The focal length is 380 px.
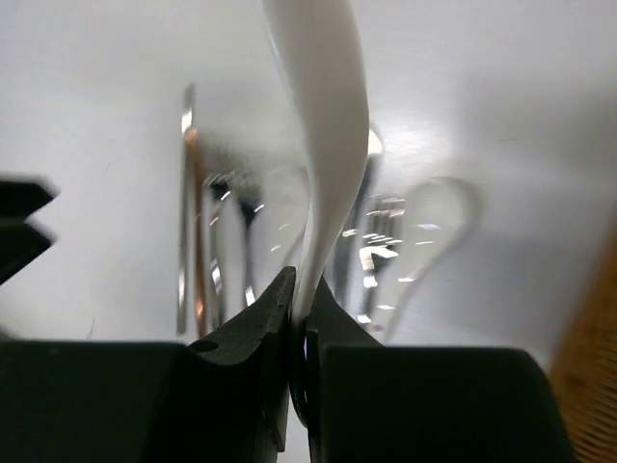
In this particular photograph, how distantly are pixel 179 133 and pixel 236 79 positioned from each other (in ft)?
0.240

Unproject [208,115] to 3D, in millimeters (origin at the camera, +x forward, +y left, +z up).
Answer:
(310, 89, 93)

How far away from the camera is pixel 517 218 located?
233mm

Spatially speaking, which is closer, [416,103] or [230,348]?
[230,348]

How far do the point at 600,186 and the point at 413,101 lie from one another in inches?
4.68

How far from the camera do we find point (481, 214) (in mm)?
241

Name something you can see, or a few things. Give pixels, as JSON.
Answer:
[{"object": "white soup spoon", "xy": [323, 116]}]

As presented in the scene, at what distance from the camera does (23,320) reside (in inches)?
19.41

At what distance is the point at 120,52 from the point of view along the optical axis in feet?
1.101

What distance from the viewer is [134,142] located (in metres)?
0.349

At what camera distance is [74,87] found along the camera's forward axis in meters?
0.368

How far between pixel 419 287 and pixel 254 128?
17.3cm

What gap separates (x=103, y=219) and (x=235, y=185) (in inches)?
6.79

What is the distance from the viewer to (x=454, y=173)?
24.3 centimetres

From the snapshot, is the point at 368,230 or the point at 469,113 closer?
the point at 469,113

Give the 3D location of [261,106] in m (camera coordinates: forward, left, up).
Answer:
(0.289, 0.042, 0.094)

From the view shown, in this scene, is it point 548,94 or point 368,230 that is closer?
point 548,94

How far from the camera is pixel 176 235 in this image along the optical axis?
350 millimetres
